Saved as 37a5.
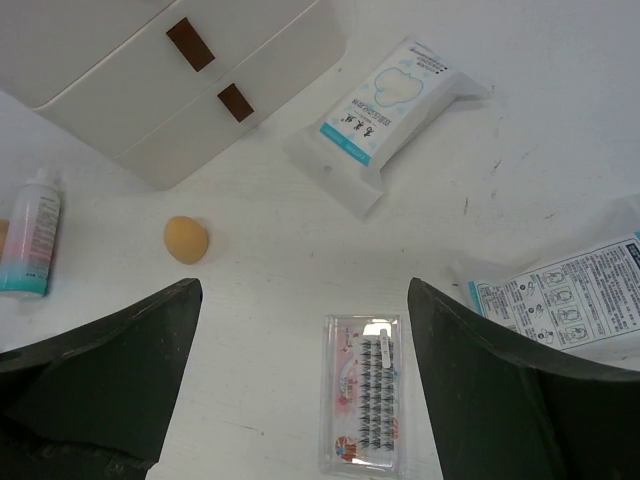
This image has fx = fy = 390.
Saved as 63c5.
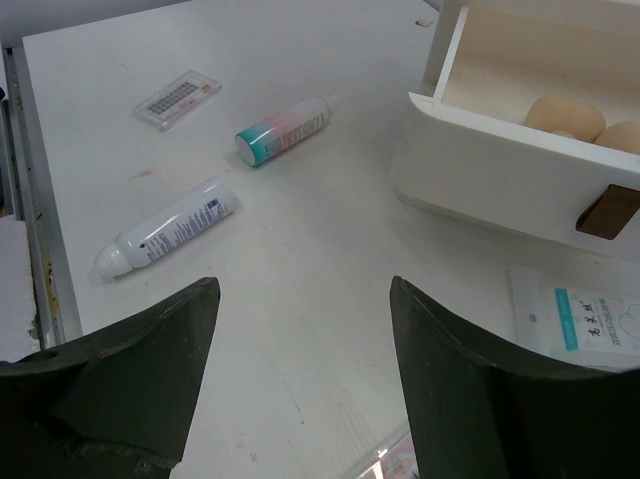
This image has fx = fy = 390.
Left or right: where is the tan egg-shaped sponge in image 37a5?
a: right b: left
b
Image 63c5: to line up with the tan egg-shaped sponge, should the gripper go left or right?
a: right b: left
a
